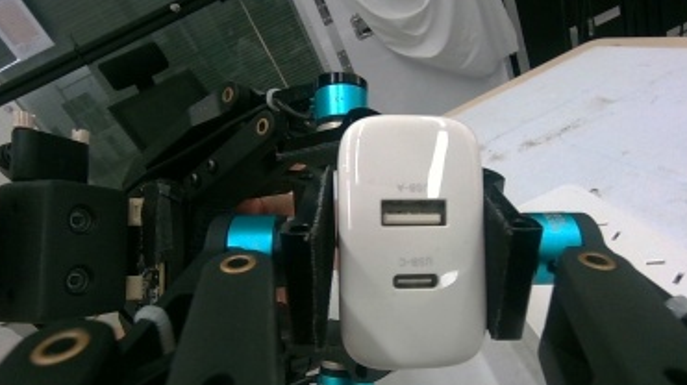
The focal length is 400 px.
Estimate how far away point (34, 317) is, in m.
0.111
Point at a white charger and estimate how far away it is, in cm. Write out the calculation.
Position in the image: (410, 171)
Edges: (407, 115), (414, 366)
Size in the image = √((414 − 407)² + (366 − 115)²) = 251 px
True size ≈ 5.7 cm
Depth = focal length × true size / size in the image = 400 × 5.7 / 251 = 9.1 cm
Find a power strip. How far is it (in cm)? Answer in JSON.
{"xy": [678, 271], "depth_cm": 18.8}
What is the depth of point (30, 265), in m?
0.112
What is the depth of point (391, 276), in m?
0.090
